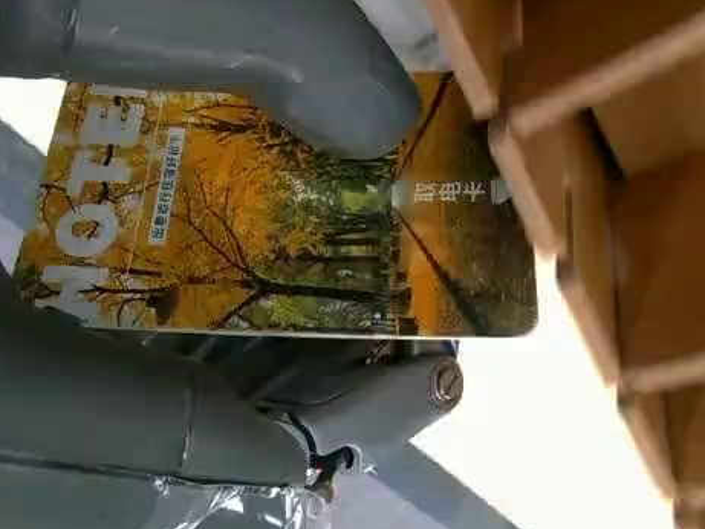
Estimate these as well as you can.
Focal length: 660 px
The distance between the lens and pixel (702,303) is 4.7 inches.
By my estimate, pixel (421,40) is 6.5 inches from the camera.
The segment joining pixel (627,332) and pixel (678,243) has a length of 0.9 inches.
The camera's distance to pixel (702,471) comes out to 4.9 inches.
Looking through the camera, pixel (661,360) is about 4.6 inches away.
